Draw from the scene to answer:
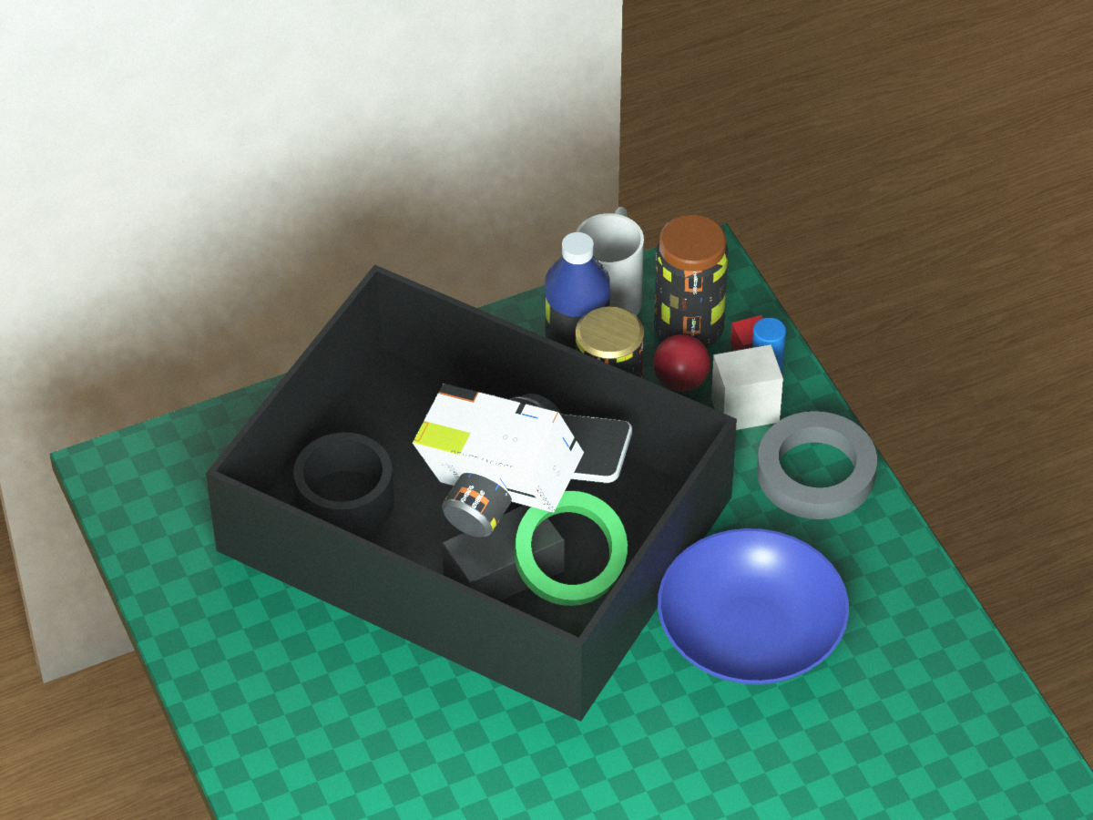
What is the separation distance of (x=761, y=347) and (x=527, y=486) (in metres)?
0.333

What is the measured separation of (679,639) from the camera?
2988 mm

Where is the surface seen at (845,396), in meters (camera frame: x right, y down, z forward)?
(0.389, -0.017, 4.189)

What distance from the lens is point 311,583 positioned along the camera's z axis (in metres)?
3.036

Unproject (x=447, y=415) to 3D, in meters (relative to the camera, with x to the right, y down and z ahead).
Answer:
(-0.092, 0.005, 2.987)

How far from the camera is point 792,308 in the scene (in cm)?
428.7

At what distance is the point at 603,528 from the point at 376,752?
0.985ft

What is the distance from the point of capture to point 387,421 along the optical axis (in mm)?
3183

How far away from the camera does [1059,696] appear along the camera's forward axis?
153.05 inches

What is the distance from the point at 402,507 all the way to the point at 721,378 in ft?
1.098

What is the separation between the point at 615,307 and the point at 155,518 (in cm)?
48.9

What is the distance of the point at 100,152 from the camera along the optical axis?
3298mm

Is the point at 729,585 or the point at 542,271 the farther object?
the point at 542,271

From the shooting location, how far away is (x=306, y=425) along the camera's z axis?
3.146m

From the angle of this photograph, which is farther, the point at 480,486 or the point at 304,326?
the point at 304,326

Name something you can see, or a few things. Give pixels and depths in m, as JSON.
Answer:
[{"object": "block", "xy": [496, 557], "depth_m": 3.011}]

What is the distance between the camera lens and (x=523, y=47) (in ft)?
11.334
